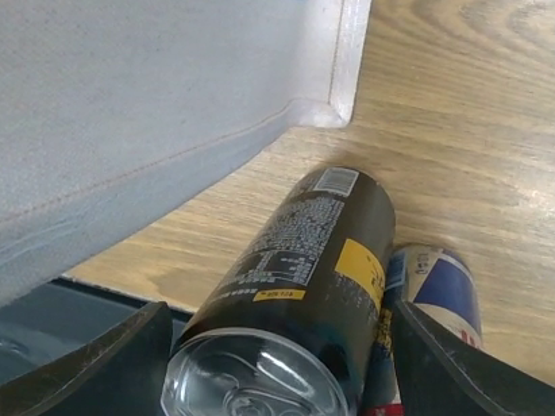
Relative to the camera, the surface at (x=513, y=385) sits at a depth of 83 mm.
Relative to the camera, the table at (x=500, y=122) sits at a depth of 241 mm.
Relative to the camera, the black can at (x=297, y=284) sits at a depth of 157 mm.
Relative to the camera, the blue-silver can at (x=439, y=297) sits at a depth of 208 mm.
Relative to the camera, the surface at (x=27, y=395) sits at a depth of 85 mm.
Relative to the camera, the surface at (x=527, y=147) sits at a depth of 240 mm.
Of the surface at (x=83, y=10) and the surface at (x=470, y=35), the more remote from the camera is the surface at (x=470, y=35).
